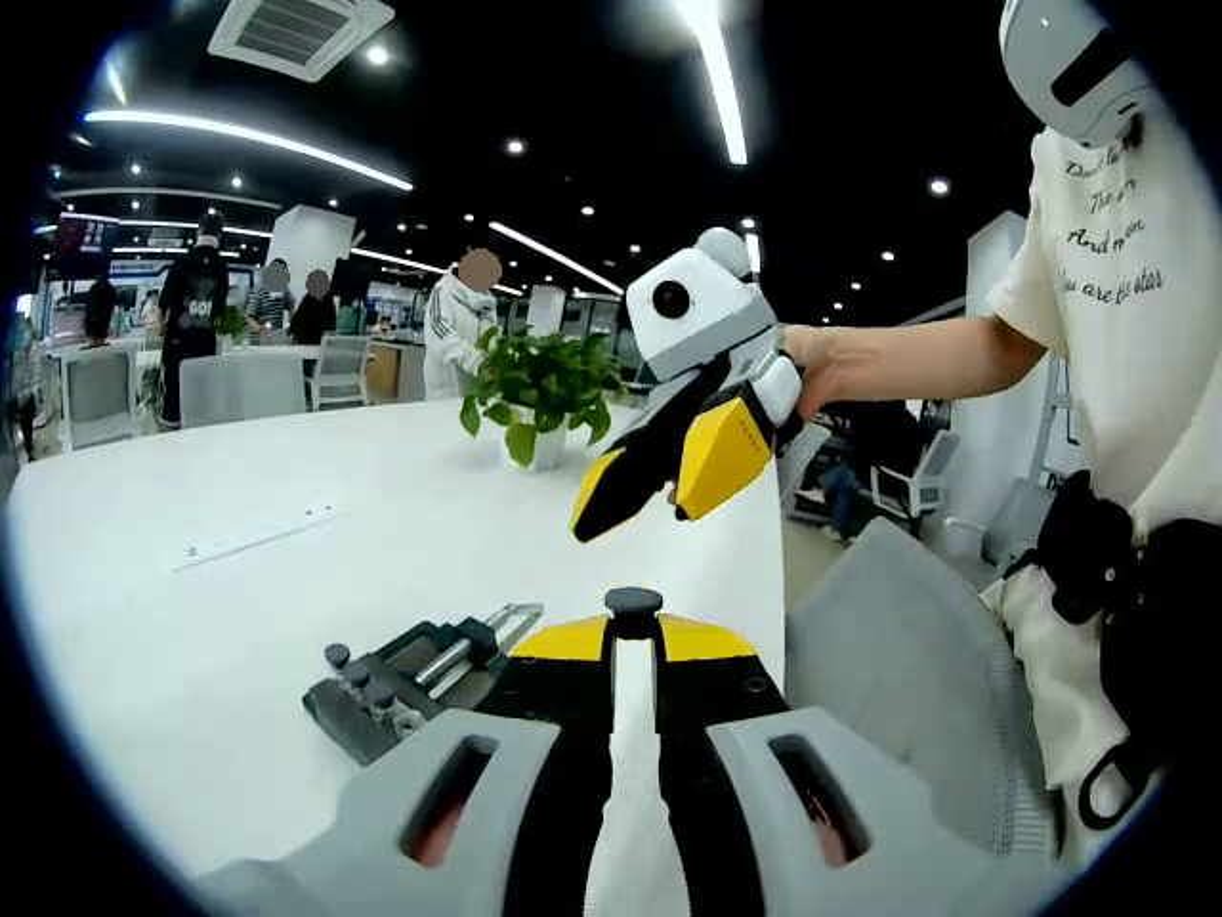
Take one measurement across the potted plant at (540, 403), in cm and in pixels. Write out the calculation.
Actual size ≈ 26.2 cm
Edges: (535, 469), (546, 337)
Size in the image = √((546 − 535)² + (469 − 337)²) = 132 px
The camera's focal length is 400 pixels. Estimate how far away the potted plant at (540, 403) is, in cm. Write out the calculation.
Depth = focal length × actual size / size in the image = 400 × 26.2 / 132 = 79.4 cm
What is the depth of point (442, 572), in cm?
40.2
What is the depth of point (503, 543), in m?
0.50
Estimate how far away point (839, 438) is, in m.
2.87
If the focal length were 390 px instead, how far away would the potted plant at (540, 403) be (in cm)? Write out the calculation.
Depth = focal length × actual size / size in the image = 390 × 26.2 / 132 = 77.4 cm
